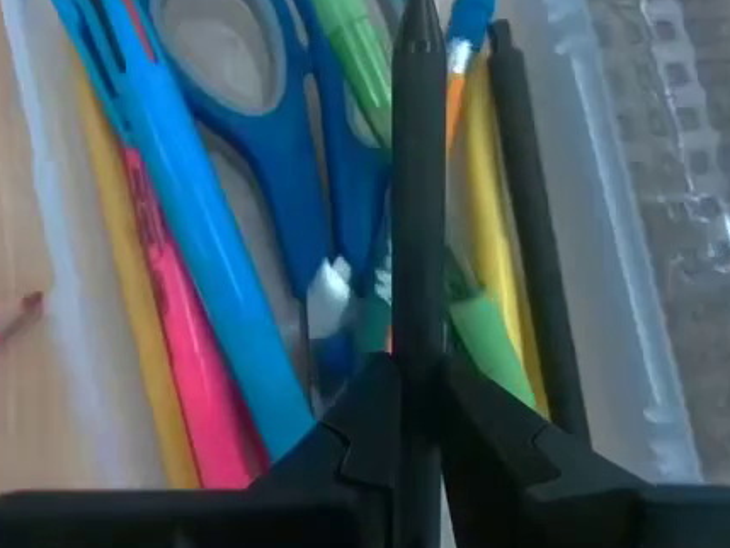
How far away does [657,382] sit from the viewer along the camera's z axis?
144mm

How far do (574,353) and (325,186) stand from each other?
0.273ft

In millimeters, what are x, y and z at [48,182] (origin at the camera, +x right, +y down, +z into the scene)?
(-75, -21, 129)

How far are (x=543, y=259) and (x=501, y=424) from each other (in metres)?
0.09

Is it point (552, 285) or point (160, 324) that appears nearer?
point (160, 324)

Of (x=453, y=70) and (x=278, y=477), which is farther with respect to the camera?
(x=453, y=70)

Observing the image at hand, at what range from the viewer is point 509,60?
151 millimetres

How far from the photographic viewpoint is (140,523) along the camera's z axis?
35 mm

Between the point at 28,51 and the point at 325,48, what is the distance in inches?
2.81

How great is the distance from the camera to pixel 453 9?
152mm

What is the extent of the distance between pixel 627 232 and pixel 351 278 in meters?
0.07

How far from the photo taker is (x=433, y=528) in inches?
3.76

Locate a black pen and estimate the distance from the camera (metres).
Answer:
[404,336], 0.098 metres

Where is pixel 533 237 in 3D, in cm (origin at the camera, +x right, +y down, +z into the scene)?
(4.7, -1.0, 15.4)

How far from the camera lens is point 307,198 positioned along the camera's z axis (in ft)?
0.45

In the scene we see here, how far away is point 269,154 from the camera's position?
0.13m

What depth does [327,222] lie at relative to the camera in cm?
14.0
